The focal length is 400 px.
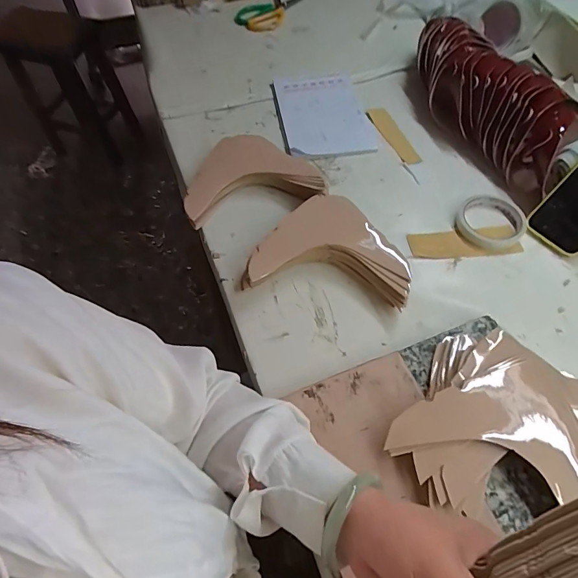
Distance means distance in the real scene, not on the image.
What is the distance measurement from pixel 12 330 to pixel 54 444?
0.195 feet

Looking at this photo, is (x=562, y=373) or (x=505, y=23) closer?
(x=562, y=373)

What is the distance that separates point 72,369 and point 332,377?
0.910ft

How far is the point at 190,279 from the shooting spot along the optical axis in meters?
1.416

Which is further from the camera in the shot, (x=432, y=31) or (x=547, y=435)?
(x=432, y=31)

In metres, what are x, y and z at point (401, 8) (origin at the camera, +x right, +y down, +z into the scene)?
(0.233, -0.582, 0.829)

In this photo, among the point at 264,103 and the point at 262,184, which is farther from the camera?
the point at 264,103

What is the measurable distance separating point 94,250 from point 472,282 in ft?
4.242

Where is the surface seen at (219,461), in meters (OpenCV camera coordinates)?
(-0.058, 0.144, 0.334)

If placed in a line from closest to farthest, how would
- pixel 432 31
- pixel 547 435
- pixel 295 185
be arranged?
pixel 547 435
pixel 295 185
pixel 432 31

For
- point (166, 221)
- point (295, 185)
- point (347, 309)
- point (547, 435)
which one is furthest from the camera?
point (166, 221)

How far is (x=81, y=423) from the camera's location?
8.50 inches

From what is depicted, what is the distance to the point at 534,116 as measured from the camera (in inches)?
22.05

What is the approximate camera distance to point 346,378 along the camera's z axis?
433mm

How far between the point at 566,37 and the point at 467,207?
49.9cm

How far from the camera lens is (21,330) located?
0.659ft

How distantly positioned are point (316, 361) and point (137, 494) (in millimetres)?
271

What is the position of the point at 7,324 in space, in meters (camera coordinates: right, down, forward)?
(-0.139, 0.017, 0.197)

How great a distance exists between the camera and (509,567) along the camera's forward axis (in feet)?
0.713

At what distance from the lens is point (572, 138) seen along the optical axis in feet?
1.836

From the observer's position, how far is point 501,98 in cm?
58.8

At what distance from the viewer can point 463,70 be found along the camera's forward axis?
60.3 centimetres

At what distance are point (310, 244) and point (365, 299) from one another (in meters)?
0.101
